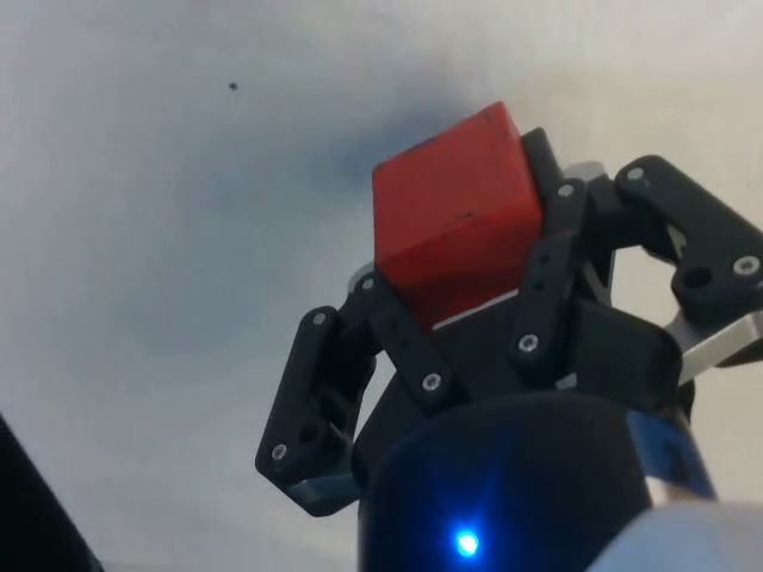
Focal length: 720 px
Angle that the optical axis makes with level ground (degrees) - 46°
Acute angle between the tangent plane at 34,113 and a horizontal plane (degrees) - 0°
